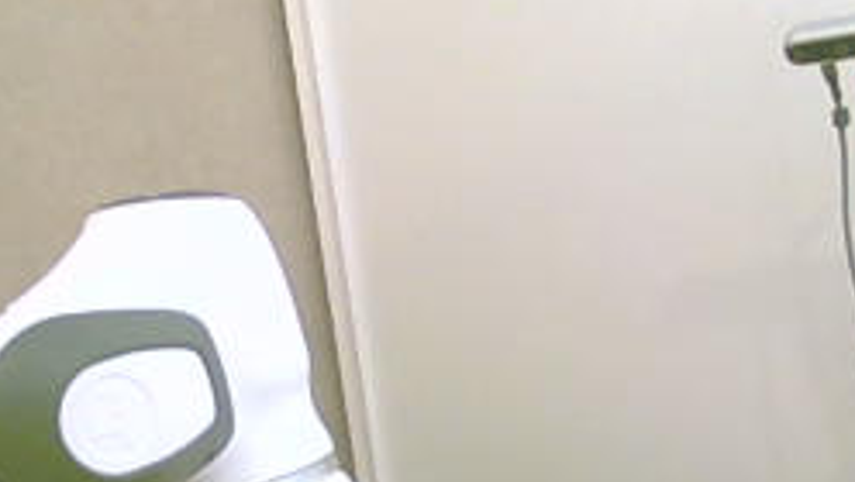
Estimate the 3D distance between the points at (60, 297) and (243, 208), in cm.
9.7
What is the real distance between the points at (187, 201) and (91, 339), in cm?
8.8
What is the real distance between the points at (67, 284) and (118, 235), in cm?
3.4
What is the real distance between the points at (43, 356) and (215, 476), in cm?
10.4
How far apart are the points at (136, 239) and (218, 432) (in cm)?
8.8
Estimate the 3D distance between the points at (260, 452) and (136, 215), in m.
0.113
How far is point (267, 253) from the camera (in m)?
0.602
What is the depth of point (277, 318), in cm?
59.8
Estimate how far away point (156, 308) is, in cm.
55.4
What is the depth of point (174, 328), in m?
0.548
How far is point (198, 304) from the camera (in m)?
0.573
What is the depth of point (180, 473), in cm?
55.2
